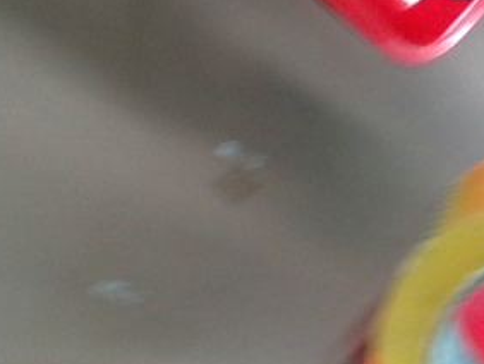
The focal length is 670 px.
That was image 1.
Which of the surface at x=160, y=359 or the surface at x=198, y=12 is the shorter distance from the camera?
surface at x=198, y=12
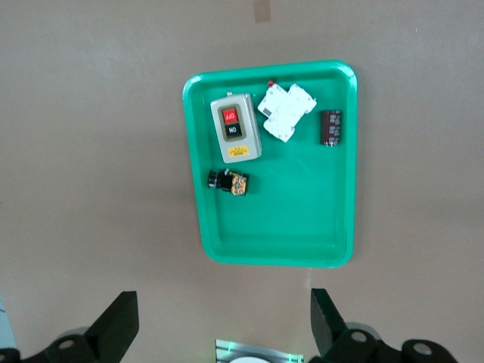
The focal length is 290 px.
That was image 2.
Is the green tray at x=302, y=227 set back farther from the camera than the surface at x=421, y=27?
yes
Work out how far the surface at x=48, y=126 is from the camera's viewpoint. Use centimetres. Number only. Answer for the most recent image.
56.3
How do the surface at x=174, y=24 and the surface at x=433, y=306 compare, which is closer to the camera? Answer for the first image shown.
surface at x=433, y=306
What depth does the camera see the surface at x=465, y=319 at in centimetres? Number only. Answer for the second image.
50.9
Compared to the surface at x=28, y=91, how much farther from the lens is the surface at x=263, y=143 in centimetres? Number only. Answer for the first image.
7.1
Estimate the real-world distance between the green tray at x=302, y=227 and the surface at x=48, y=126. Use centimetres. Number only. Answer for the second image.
52.0
